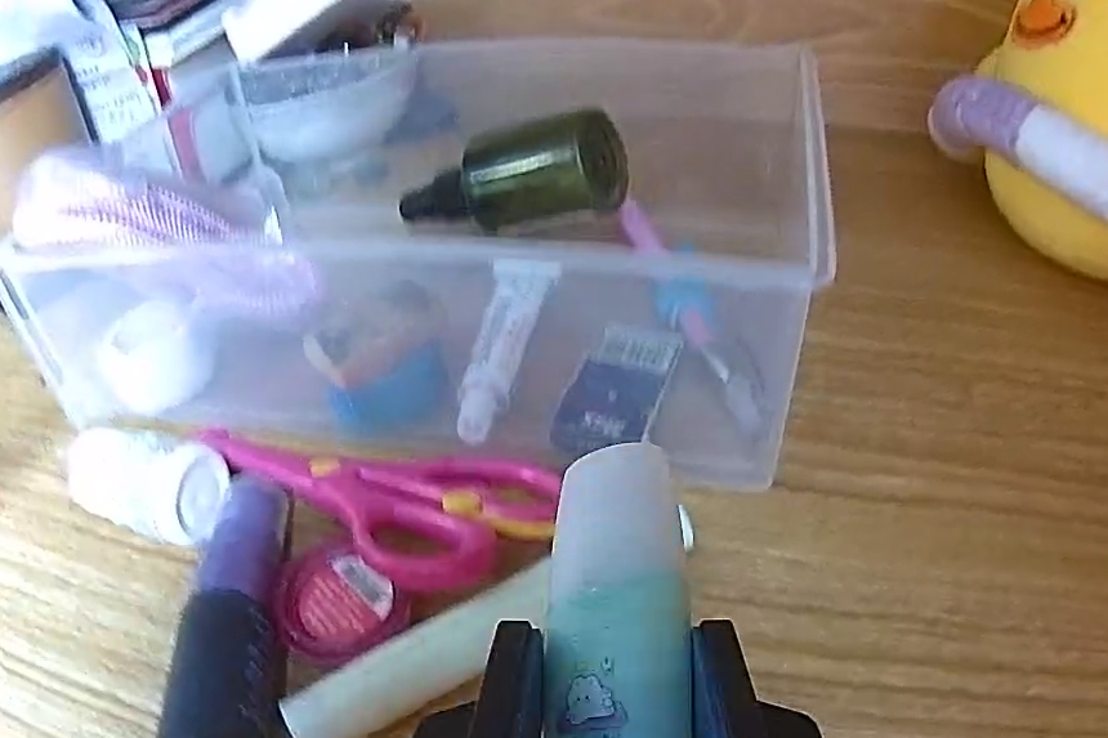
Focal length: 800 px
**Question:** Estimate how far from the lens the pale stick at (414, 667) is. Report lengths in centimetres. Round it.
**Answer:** 17

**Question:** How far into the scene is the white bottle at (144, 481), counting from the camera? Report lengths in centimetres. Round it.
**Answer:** 20

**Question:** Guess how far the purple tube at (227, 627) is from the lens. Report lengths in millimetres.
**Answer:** 166

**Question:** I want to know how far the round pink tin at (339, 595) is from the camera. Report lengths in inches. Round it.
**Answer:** 7

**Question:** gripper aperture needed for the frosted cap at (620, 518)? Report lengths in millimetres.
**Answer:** 21

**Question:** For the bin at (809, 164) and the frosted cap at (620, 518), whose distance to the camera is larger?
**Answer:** bin

